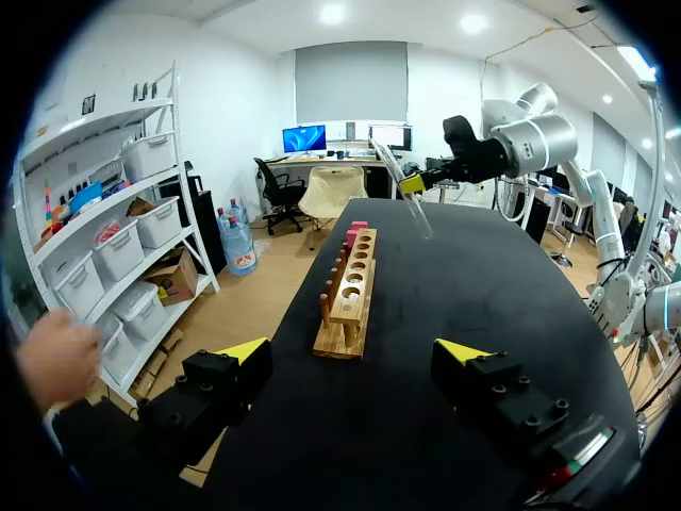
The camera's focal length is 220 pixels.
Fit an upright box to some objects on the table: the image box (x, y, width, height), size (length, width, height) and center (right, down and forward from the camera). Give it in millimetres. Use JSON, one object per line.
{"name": "wooden test tube rack", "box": [313, 229, 64, 130], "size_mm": [220, 69, 86], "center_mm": [20, 50, 355]}

